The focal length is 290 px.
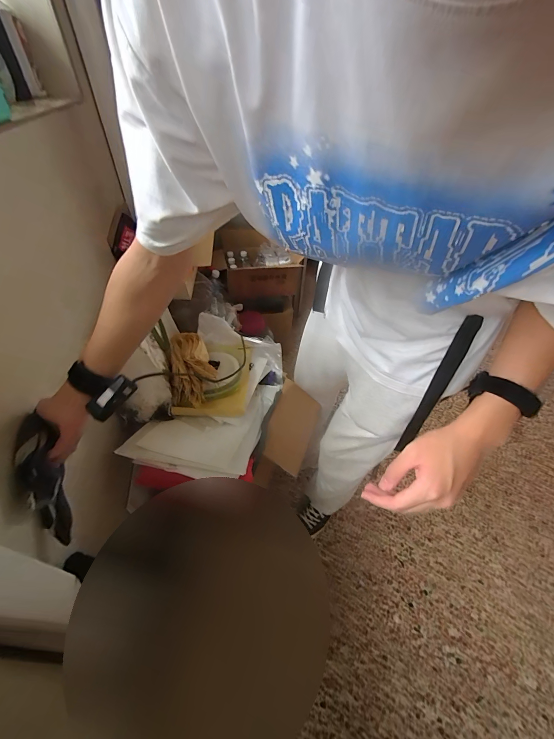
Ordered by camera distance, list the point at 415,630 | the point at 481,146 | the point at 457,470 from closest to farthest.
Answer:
1. the point at 481,146
2. the point at 457,470
3. the point at 415,630

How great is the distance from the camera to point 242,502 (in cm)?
116.1

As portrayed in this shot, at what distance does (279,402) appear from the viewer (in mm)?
961

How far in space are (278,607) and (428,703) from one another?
48.2 cm

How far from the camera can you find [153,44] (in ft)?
0.64

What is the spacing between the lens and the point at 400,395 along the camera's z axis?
1.681 feet

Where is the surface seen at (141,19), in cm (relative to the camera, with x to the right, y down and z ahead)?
(-8.7, -22.5, 18.8)

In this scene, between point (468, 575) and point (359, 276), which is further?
point (468, 575)

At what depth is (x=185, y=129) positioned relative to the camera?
0.24m

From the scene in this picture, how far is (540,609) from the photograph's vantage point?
3.313 ft

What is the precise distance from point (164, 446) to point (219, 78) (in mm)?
734

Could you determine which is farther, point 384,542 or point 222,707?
point 384,542

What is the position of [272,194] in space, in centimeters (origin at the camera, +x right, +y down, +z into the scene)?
(-0.4, -15.8, 26.2)

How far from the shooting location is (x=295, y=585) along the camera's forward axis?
1.02 meters

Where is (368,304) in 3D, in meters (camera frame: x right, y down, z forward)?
(0.143, -0.102, 0.456)

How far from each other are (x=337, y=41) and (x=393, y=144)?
60mm

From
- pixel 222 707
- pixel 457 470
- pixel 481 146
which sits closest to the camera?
pixel 481 146

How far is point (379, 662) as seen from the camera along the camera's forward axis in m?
0.89

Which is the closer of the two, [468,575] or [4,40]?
[4,40]

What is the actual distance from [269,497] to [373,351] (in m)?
0.90

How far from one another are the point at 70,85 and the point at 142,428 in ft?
3.27

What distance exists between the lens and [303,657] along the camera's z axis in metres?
0.90

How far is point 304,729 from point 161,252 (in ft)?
4.05
